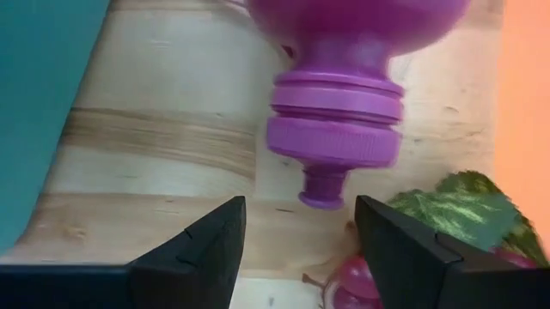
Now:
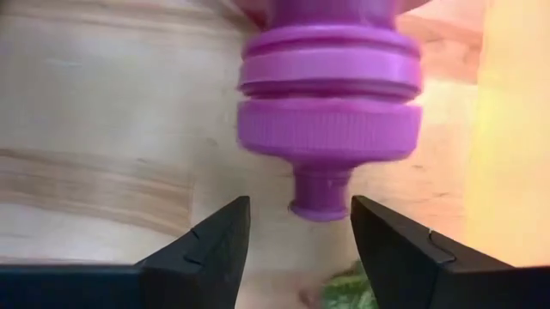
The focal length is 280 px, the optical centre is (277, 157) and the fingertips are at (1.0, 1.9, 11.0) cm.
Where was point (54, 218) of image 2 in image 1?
[154, 162]
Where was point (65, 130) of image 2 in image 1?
[159, 93]
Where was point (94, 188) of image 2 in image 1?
[183, 138]
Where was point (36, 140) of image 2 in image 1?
[138, 102]
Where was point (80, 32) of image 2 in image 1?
[169, 18]
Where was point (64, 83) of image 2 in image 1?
[157, 58]
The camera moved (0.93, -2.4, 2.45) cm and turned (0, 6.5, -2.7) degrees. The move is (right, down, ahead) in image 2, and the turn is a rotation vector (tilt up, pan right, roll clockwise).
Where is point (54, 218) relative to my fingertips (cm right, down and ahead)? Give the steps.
Match in image 1: (154, 162)
Lens distortion: small
Without the rotation = (154, 162) rotated by (0, -6.5, 2.7) degrees = (114, 155)
Parallax in y = 155 - 218 = -63 px
Pixels from centre = 155 - 157 = -2 px
Depth = (focal length · move down - pixels from centre · move ahead) / parallax = (280 · (-2.4) - (-2) · 2.45) / (-63) = (-672 - (-4.9)) / (-63) = -667.1 / (-63) = 10.6 cm
Right of the camera ≈ -8.6 cm
Down from the camera ≈ 2.4 cm
From the fingertips = (right, down, depth) - fingertips = (-8.6, 2.4, 10.6) - (1.0, 1.9, 11.0) = (-9.6, 0.5, -0.4) cm
Is that point where the fingertips would close? no
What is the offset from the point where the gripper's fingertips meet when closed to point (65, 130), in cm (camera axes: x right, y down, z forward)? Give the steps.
Match in image 1: (159, 93)
Lens distortion: small
Without the rotation = (159, 93) rotated by (0, -6.5, 2.7) degrees = (123, 83)
Parallax in x = 123 - 65 = 58 px
Pixels from centre = 123 - 277 = -154 px
Depth = (focal length · move right - pixels from centre · move ahead) / parallax = (280 · 0.93 - (-154) · 2.45) / 58 = (260.4 - (-377.3)) / 58 = 637.7 / 58 = 11.0 cm
Right of the camera ≈ -8.5 cm
Down from the camera ≈ -1.1 cm
From the fingertips = (right, down, depth) - fingertips = (-8.5, -1.1, 11.0) - (1.0, 1.9, 11.0) = (-9.5, -3.0, 0.0) cm
Is that point where the fingertips would close? no
